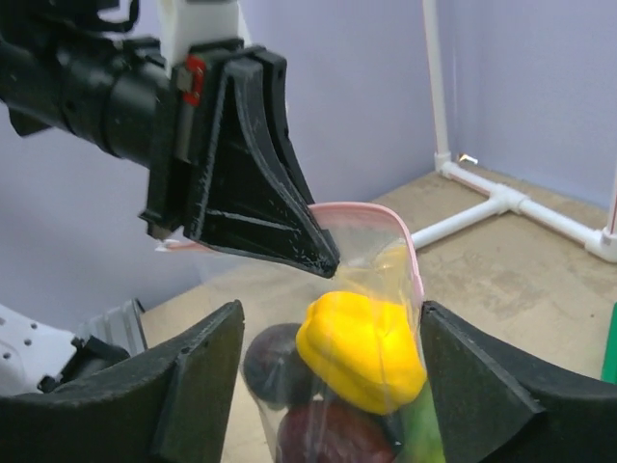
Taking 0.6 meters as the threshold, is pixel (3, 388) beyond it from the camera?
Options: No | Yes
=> No
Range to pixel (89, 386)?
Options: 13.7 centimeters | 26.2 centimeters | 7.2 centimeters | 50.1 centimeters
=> 7.2 centimeters
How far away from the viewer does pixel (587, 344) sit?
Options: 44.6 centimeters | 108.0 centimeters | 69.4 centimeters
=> 44.6 centimeters
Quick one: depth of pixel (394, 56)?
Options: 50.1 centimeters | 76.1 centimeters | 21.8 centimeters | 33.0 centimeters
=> 76.1 centimeters
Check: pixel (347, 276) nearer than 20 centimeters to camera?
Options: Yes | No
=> No
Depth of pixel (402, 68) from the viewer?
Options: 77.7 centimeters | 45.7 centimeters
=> 77.7 centimeters
